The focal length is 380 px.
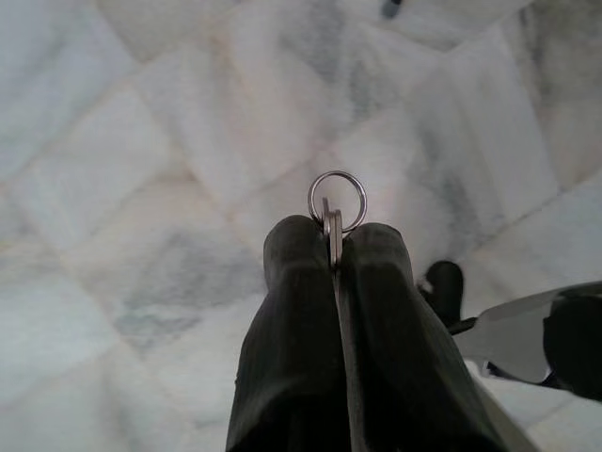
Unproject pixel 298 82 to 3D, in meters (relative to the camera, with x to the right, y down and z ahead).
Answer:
(-0.010, -0.244, 0.643)

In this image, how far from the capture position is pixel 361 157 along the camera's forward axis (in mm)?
649

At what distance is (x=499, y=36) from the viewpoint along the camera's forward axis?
658mm

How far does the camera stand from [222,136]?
0.641 meters

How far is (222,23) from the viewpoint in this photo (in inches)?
25.12

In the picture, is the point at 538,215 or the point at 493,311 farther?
the point at 538,215

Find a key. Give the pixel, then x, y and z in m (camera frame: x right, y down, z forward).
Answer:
(333,234), at (0.007, 0.002, 0.090)

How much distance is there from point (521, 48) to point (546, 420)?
66.1 cm

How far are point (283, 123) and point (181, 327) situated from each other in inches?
15.24

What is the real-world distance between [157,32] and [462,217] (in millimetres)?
608

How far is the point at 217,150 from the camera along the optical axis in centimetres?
64.1

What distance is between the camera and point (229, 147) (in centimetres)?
64.1

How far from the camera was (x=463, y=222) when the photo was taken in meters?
0.660

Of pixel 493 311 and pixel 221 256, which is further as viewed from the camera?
pixel 221 256

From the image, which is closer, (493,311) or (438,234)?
(493,311)

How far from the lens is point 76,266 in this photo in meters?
0.640

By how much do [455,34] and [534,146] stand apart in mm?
239

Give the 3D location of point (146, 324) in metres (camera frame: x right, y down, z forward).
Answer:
(-0.269, 0.166, 0.647)
